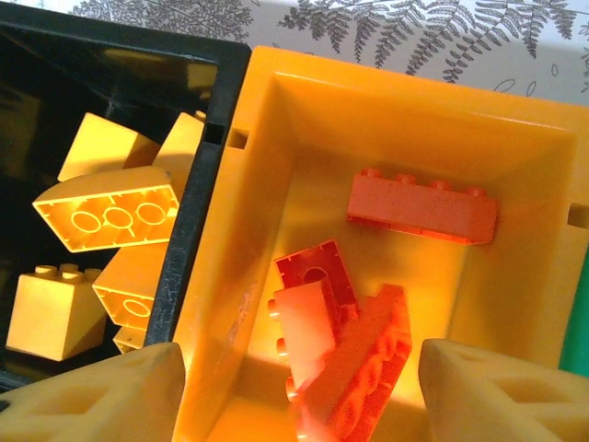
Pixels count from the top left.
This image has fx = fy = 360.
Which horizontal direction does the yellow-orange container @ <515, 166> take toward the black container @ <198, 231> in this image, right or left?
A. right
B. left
B
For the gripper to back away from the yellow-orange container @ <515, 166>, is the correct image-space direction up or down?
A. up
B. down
B
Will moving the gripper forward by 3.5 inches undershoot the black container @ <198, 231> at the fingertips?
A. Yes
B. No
B
